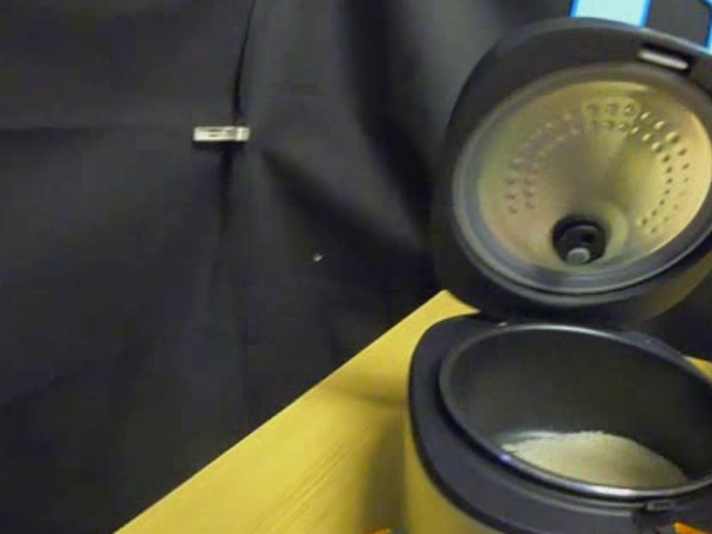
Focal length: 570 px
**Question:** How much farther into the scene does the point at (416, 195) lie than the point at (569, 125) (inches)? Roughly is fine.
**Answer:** 22

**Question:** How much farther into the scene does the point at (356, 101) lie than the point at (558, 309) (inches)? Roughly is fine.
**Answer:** 19

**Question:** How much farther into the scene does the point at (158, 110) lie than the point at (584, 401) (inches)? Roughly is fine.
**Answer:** 14

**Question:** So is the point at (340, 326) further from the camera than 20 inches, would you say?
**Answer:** Yes.

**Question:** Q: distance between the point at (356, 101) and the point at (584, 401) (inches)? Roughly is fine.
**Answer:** 26

